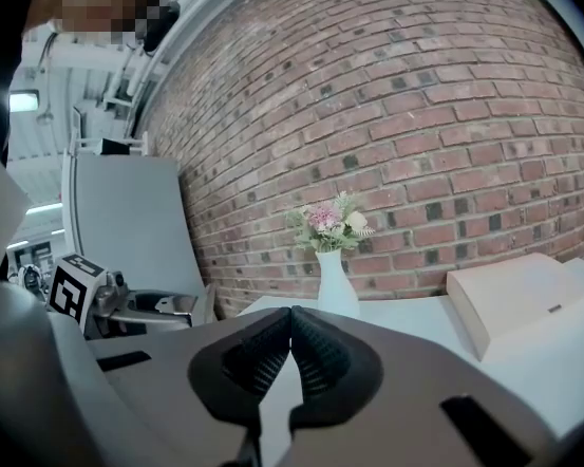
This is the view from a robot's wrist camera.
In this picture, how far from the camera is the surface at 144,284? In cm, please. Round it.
Approximately 56 cm.
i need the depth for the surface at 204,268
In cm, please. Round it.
Roughly 90 cm.
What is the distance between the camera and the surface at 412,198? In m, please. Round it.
It's about 0.36 m away.
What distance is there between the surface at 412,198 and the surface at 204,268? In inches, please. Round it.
The distance is about 42 in.
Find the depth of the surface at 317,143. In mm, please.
Looks like 441 mm.
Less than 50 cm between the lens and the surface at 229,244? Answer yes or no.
No.
